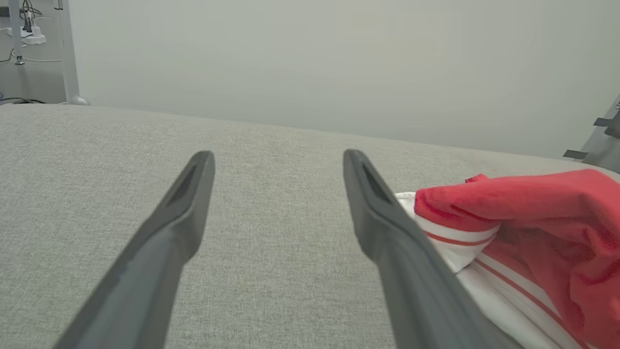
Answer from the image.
- the garment at (573, 230) camera range: 21.6 centimeters.
- real distance the garment at (573, 230) to pixel (252, 293): 20.4 centimeters.
- pixel (513, 194) depth from viewpoint: 22.8 centimeters.
- pixel (212, 134) camera depth: 39.0 centimeters.
